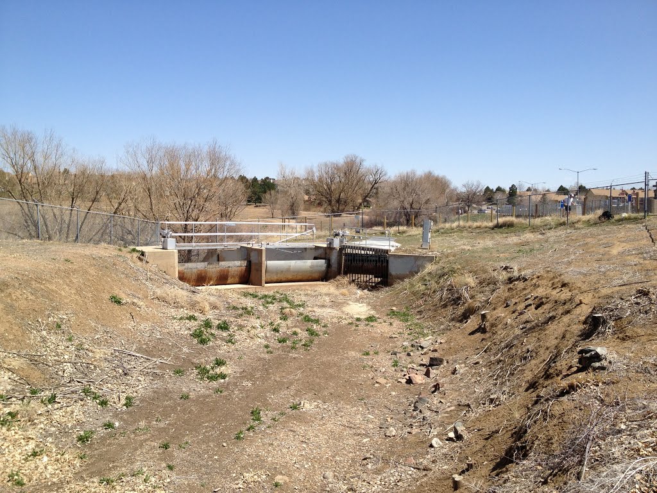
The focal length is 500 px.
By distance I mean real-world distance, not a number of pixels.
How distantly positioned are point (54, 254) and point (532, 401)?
1239cm

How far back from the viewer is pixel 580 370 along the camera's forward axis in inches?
284

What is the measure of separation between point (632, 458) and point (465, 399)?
4.57 m

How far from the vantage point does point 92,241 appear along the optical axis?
18.4 meters

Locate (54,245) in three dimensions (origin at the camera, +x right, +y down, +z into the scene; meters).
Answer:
(-8.76, -0.03, 15.85)

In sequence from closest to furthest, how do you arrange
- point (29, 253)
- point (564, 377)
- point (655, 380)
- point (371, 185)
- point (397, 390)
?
point (655, 380) → point (564, 377) → point (397, 390) → point (29, 253) → point (371, 185)

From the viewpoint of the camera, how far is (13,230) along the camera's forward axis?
671 inches

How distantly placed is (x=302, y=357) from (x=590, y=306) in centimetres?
681

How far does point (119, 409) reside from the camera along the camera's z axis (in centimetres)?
870

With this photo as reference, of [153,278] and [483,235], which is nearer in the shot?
[153,278]

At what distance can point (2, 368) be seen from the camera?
822cm

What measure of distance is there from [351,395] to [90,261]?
8.28 metres

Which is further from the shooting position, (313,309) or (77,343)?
(313,309)

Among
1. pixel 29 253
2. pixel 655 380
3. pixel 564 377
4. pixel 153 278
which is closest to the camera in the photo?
pixel 655 380

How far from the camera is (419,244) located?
27094mm

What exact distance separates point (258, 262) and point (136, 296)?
29.8ft

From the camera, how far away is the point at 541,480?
522 cm

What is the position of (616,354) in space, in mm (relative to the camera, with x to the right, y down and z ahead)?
(4170, 1554, 7180)

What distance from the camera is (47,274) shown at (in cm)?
1146

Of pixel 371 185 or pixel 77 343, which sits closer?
pixel 77 343

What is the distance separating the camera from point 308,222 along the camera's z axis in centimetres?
5403

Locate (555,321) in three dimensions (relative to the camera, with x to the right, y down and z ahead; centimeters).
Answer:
(471, 156, 1030)

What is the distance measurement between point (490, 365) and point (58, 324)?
9040 millimetres
